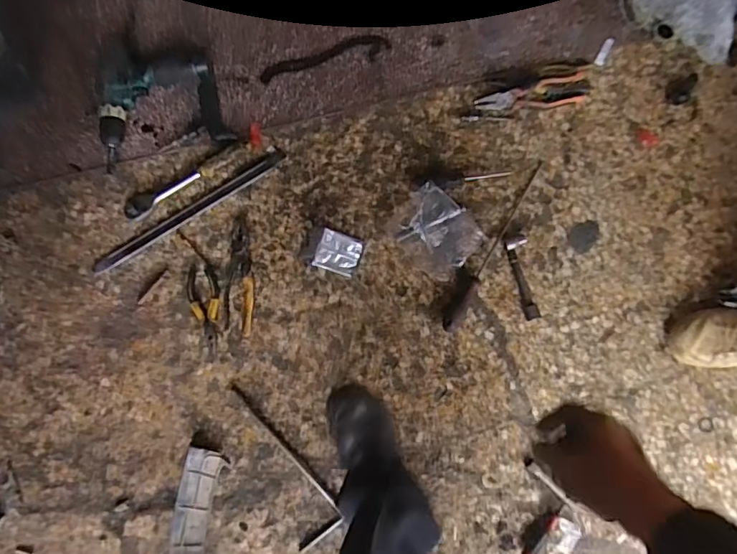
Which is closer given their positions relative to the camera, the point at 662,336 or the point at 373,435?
the point at 373,435

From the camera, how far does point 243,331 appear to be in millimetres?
893

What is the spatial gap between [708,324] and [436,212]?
0.502 metres

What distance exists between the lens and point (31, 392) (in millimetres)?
885

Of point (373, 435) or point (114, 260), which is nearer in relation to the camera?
point (373, 435)

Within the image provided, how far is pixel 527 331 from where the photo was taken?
903 mm

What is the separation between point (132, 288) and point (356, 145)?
0.479 meters

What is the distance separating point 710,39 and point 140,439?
3.958 feet

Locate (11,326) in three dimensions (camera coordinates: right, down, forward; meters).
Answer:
(-0.627, 0.087, 0.892)

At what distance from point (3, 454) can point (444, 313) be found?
0.793m

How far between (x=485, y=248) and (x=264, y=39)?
1.899 feet

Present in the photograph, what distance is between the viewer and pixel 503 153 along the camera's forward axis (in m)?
0.941

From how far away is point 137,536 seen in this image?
856mm

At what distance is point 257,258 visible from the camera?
0.911 meters

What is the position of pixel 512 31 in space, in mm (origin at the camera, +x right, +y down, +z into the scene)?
(274, -467, 970)

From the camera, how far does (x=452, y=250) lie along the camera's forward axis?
91.3 cm

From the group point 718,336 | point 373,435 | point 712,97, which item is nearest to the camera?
point 373,435

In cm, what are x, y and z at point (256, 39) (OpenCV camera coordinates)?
(-21.6, -45.7, 97.8)

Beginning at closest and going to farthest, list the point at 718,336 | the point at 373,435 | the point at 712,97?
the point at 373,435 < the point at 718,336 < the point at 712,97

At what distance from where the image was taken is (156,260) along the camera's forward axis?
0.911 m

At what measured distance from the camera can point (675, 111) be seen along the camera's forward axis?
950 mm

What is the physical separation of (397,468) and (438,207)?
44.2 centimetres

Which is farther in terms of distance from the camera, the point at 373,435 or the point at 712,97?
the point at 712,97
